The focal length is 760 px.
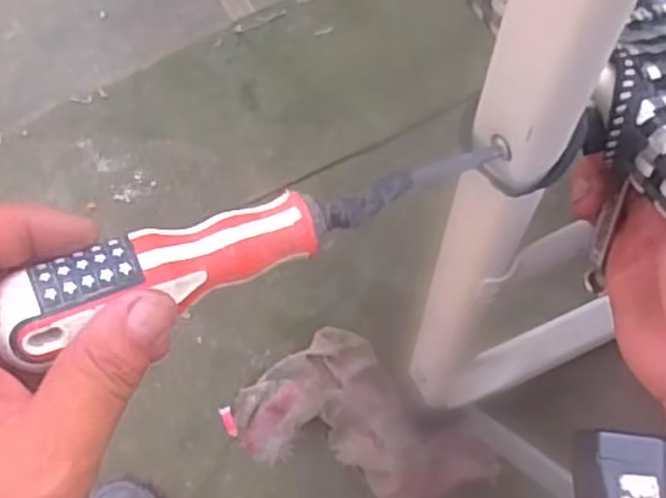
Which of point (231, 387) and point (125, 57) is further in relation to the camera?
point (125, 57)

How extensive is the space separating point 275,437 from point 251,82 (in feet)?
1.206

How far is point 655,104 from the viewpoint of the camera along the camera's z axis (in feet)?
0.956

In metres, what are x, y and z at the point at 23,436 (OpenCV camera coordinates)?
(-0.086, 0.052, 0.206)

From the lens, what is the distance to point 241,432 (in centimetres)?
70.3

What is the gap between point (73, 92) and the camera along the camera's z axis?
0.785 m

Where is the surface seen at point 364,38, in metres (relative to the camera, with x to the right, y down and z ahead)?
(0.033, -0.224, 0.809)

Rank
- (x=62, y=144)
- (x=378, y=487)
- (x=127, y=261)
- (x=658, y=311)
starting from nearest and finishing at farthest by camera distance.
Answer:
(x=127, y=261) → (x=658, y=311) → (x=378, y=487) → (x=62, y=144)

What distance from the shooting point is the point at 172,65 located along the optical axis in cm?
79.6

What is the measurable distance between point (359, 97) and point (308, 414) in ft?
1.082

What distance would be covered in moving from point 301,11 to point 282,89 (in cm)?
9.6

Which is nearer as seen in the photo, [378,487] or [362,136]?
[378,487]

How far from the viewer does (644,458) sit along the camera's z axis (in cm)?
28.7

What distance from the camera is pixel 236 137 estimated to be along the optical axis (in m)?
0.786

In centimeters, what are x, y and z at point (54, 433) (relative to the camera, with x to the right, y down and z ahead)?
(-7.8, 5.2, 20.7)

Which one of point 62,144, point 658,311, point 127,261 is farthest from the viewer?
point 62,144

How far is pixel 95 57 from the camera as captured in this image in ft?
2.608

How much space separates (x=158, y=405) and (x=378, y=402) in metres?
0.210

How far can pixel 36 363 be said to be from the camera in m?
0.231

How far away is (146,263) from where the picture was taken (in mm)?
240

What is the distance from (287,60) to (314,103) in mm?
58

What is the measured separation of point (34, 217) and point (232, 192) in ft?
1.777

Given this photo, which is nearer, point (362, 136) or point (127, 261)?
point (127, 261)
